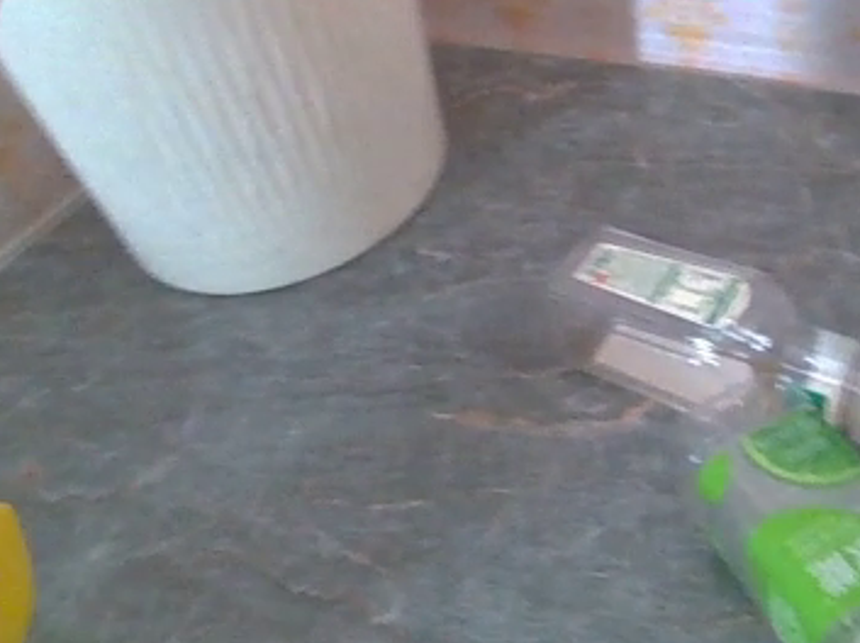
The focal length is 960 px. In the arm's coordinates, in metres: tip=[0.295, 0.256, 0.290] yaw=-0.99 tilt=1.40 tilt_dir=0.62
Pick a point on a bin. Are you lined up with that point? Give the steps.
Bin: at (222, 52)
Spot straight below the gripper: below the picture
Error right in the picture ≈ -0.161 m
Error up in the picture ≈ 0.357 m
Picture right, in the arm's axes = (cos(yaw), sin(yaw)) = (cos(-0.99), sin(-0.99)) = (0.549, -0.836)
Picture up, in the arm's axes = (-sin(yaw), cos(yaw)) = (0.836, 0.549)
Move = error right × picture right + error up × picture up = -0.161 × (0.549, -0.836) + 0.357 × (0.836, 0.549) = (0.210, 0.331) m
Target = tip + move = (0.295, 0.256) + (0.210, 0.331) = (0.505, 0.587) m
Length of the move = √(0.210² + 0.331²) = 0.392 m
Lined up (within 0.02 m)? 0.392 ≥ 0.02, so no
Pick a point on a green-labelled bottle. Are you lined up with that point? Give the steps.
Green-labelled bottle: at (831, 551)
Spot straight below the gripper: below the picture
Error right in the picture ≈ 0.064 m
Error up in the picture ≈ 0.127 m
Picture right, in the arm's axes = (cos(yaw), sin(yaw)) = (cos(-0.99), sin(-0.99)) = (0.549, -0.836)
Picture up, in the arm's axes = (-sin(yaw), cos(yaw)) = (0.836, 0.549)
Move = error right × picture right + error up × picture up = 0.064 × (0.549, -0.836) + 0.127 × (0.836, 0.549) = (0.141, 0.016) m
Target = tip + move = (0.295, 0.256) + (0.141, 0.016) = (0.436, 0.272) m
Length of the move = √(0.141² + 0.016²) = 0.142 m
Lined up (within 0.02 m)? 0.142 ≥ 0.02, so no
